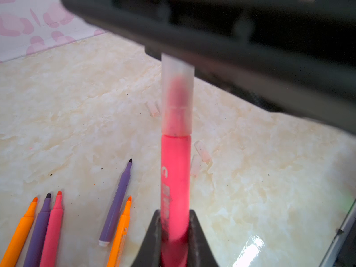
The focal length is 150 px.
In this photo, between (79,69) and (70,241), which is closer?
(70,241)

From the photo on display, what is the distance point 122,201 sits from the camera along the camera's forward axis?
24.4 centimetres

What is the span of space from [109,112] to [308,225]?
0.42 m

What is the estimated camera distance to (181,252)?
0.07 meters

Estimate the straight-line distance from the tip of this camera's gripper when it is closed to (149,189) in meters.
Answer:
0.17

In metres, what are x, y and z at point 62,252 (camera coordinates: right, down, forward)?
(-0.161, 0.156, 0.204)

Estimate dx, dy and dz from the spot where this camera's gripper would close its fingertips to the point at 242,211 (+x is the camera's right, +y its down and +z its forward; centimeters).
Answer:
(11.2, 7.1, 16.1)

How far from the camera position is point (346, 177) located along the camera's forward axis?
30.4cm

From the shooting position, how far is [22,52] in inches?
15.73

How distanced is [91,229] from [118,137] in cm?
14.9

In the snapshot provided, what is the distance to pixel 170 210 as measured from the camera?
0.07 meters

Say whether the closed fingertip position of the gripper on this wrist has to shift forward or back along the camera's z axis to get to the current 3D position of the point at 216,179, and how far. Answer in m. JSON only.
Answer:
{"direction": "forward", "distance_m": 0.182}

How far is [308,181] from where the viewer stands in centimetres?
29.2

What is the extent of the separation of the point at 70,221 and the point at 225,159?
0.28m

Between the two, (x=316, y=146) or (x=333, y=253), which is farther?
(x=316, y=146)

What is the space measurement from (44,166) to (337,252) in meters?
0.50

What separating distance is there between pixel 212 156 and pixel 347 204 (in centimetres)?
24.8

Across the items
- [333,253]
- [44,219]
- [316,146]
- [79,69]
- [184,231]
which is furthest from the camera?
[79,69]

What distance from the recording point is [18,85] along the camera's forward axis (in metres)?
0.34

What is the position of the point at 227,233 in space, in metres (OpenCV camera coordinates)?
(0.076, 0.146, 0.237)

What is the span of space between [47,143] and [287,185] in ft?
1.50

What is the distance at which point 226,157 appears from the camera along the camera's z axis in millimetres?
300

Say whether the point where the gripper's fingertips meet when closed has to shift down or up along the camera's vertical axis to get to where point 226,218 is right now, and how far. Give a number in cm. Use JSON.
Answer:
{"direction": "down", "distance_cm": 7.9}

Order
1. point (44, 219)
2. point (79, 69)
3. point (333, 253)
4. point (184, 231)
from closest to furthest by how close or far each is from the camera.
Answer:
point (184, 231) → point (44, 219) → point (333, 253) → point (79, 69)

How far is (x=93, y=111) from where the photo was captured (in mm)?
323

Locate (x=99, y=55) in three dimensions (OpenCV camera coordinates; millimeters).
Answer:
(-221, -206, 417)
